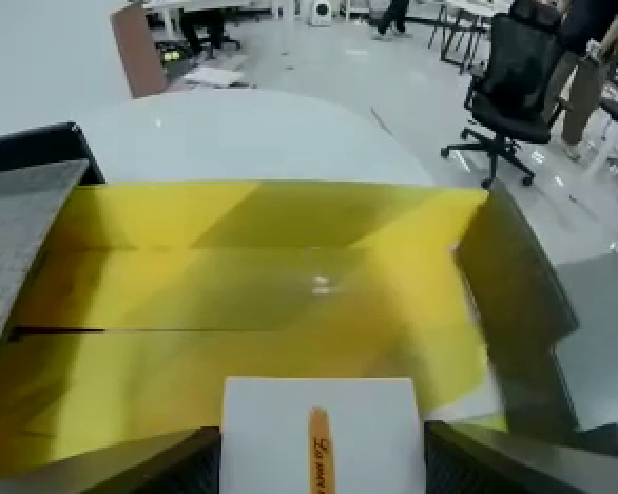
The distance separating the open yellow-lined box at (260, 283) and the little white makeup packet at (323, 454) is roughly 0.09m.
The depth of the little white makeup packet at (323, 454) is 0.09m.
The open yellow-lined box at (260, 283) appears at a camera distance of 0.15m.
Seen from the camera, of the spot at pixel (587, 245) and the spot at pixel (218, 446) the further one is the spot at pixel (587, 245).
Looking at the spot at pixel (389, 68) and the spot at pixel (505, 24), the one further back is the spot at pixel (389, 68).
